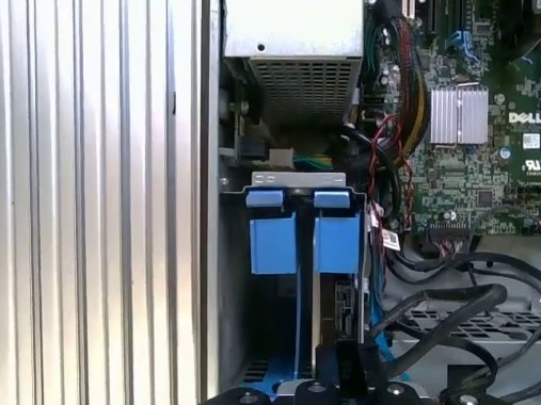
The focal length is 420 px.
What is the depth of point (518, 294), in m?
0.347
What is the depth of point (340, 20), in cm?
18.6
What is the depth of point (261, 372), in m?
0.258
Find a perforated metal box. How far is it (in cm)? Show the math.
Location: (295, 26)
Edges: (225, 47), (362, 47)
Apparent size = 362 − 225 = 137 px
True size ≈ 6.1 cm
Distance = focal length × true size ÷ apparent size = 420 × 6.1 ÷ 137 = 18.7 cm
